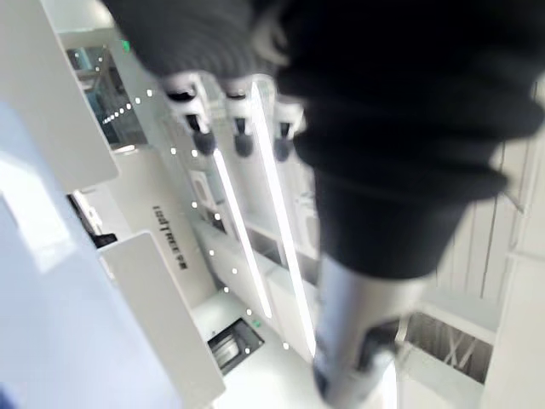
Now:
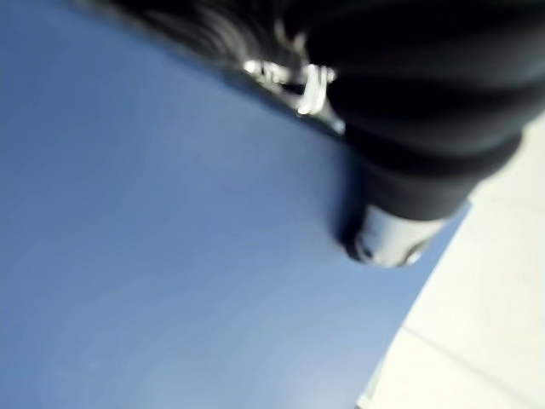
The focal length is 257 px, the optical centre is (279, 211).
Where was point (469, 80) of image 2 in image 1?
on the gripper
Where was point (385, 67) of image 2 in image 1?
on the gripper
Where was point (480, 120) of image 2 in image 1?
on the gripper
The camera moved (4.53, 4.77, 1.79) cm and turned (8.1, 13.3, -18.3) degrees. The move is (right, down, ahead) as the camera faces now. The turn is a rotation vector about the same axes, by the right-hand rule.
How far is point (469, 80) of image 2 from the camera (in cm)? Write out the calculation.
In image 1: it moves with the camera, so can't triangulate
Estimated depth: about 4.0 cm
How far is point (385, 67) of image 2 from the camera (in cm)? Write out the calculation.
In image 1: it moves with the camera, so can't triangulate
Estimated depth: about 4.6 cm
